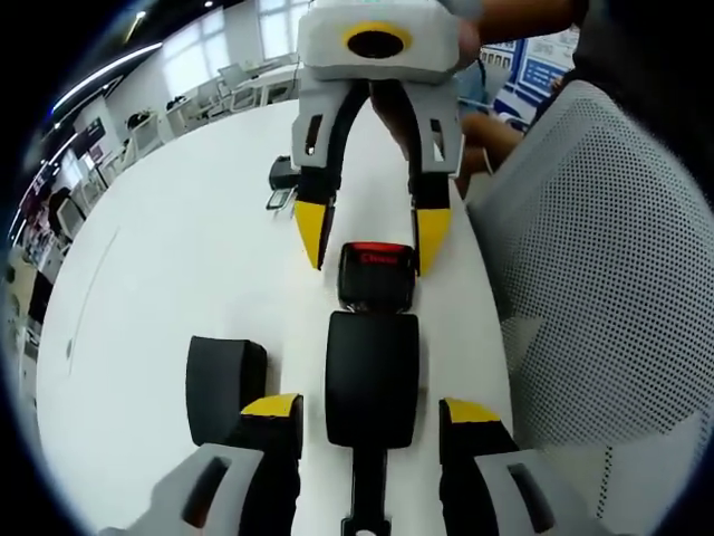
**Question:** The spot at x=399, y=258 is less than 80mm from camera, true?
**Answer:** No

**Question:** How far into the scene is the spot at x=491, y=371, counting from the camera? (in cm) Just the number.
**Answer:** 14.5

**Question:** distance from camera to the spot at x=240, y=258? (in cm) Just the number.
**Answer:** 19.3

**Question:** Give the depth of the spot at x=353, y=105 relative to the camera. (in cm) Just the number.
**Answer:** 12.4

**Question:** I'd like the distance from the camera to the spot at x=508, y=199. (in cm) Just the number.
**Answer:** 18.3

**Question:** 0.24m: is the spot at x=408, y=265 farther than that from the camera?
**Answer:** No

